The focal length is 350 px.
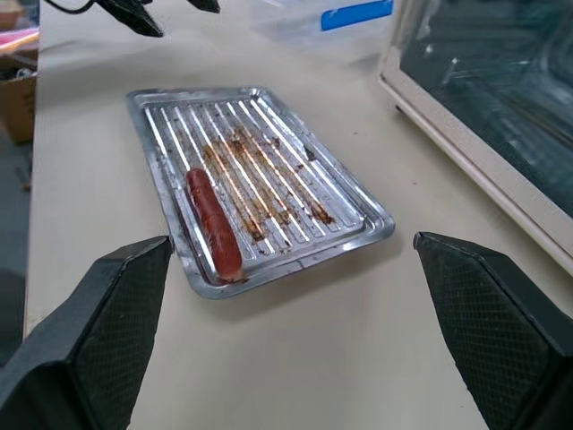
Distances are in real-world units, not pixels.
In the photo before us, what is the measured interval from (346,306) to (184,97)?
247 mm

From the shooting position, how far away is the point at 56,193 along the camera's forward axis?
0.251 meters

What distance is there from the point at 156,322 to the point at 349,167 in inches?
9.70

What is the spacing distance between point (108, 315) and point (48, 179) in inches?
9.62

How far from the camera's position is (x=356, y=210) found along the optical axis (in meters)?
0.257

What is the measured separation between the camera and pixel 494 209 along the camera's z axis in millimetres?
270

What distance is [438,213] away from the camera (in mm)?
266

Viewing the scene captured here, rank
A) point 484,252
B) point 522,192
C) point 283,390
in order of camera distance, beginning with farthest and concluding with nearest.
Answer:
point 522,192, point 283,390, point 484,252

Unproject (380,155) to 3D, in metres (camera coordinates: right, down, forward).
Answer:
(0.090, -0.054, 0.321)

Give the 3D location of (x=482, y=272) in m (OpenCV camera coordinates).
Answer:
(0.042, 0.012, 0.073)

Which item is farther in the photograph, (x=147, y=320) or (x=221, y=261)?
(x=221, y=261)

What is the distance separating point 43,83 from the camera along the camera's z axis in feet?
1.155

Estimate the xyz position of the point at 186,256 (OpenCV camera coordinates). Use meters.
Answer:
(-0.056, 0.024, 0.206)

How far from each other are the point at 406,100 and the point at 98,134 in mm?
279

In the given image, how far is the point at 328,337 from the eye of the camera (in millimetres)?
189

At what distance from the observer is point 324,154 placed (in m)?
0.298

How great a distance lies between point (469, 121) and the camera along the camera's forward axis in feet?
0.916

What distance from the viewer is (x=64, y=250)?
219 mm

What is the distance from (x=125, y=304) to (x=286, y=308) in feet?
0.456

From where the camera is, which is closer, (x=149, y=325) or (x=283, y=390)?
(x=149, y=325)

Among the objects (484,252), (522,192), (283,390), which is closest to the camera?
(484,252)

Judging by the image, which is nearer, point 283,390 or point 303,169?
point 283,390

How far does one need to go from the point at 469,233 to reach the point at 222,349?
0.187 meters
